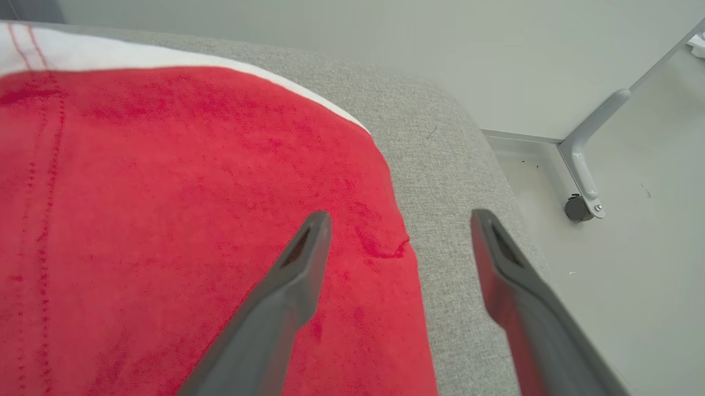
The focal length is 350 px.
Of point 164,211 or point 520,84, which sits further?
point 520,84

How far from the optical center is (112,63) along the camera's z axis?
138 mm

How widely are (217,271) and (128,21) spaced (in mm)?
499

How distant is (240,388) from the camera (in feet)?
0.207

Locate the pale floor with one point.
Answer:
[681, 294]

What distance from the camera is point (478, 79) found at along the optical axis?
0.658m

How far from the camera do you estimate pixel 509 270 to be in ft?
0.268

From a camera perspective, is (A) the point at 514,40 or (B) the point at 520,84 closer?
(A) the point at 514,40

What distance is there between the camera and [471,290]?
0.202 metres

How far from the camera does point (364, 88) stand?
0.288 m

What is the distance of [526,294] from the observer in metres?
0.075

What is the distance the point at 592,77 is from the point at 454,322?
731mm

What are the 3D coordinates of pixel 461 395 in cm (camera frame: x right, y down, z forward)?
(5.2, 9.6, 16.6)

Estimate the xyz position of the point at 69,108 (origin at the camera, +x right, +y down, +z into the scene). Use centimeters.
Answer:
(-10.1, -3.2, 13.2)

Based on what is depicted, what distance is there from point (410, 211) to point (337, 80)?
5.05 inches

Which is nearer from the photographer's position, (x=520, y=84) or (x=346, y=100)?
(x=346, y=100)

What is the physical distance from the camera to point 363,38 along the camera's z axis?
55.8cm

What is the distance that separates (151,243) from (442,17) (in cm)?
56.0
